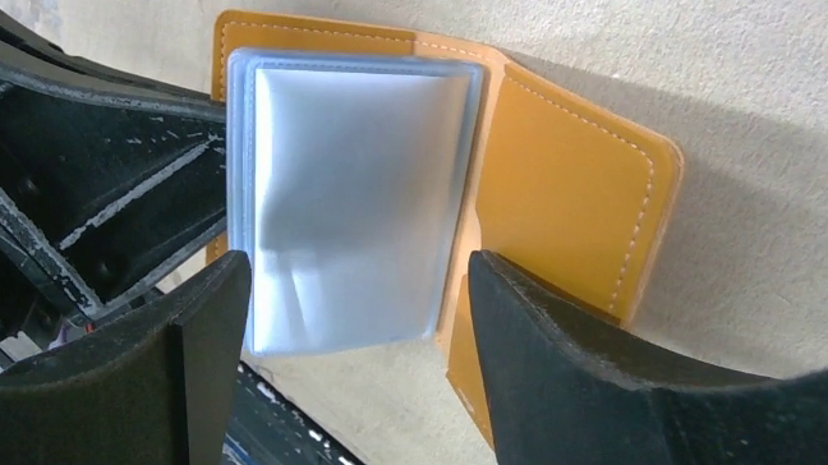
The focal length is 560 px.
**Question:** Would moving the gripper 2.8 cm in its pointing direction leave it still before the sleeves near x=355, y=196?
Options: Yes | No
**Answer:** No

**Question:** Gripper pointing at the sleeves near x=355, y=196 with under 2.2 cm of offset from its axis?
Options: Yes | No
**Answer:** Yes

